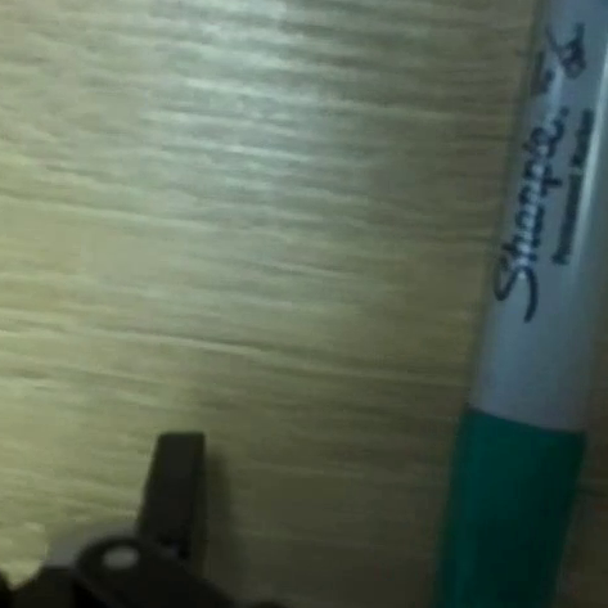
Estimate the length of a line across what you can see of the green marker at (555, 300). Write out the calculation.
Real size: about 1.7 cm
Edge pixels: (491, 289), (601, 308)
Size in pixels = sqrt((601 - 491)^2 + (308 - 289)^2) = 112 px
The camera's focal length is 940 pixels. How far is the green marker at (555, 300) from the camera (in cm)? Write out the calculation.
Distance = focal length * real size / size in pixels = 940 * 1.7 / 112 = 14.3 cm
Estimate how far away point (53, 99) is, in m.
0.169
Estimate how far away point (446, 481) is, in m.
0.172
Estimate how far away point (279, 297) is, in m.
0.170
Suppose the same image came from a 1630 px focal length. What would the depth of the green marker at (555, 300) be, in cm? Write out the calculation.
Distance = focal length * real size / size in pixels = 1630 * 1.7 / 112 = 24.7 cm
